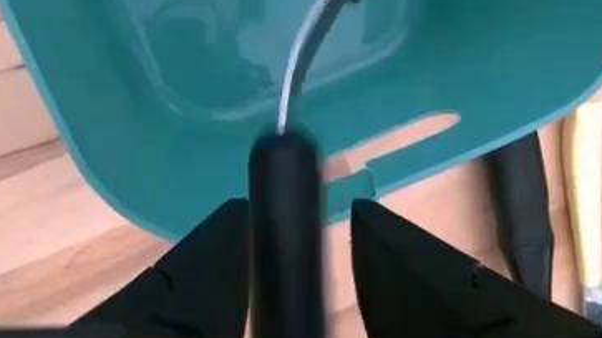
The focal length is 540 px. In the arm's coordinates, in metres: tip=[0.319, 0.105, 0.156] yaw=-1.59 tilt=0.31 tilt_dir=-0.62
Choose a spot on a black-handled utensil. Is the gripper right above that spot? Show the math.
Black-handled utensil: pixel (284, 189)
Where the gripper would land: (302, 227)
Gap right in the picture ≈ -0.004 m
Gap up in the picture ≈ 0.009 m
Picture right, in the arm's axes = (cos(yaw), sin(yaw)) = (cos(-1.59), sin(-1.59)) = (-0.019, -1.000)
Picture up, in the arm's axes = (-sin(yaw), cos(yaw)) = (1.000, -0.019)
Move = gap right × picture right + gap up × picture up = -0.004 × (-0.019, -1.000) + 0.009 × (1.000, -0.019) = (0.009, 0.004) m
New position = tip + move = (0.319, 0.105) + (0.009, 0.004) = (0.328, 0.109) m
Length of the move = √(0.009² + 0.004²) = 0.010 m
Lined up (within 0.02 m)? 0.010 < 0.02, so yes
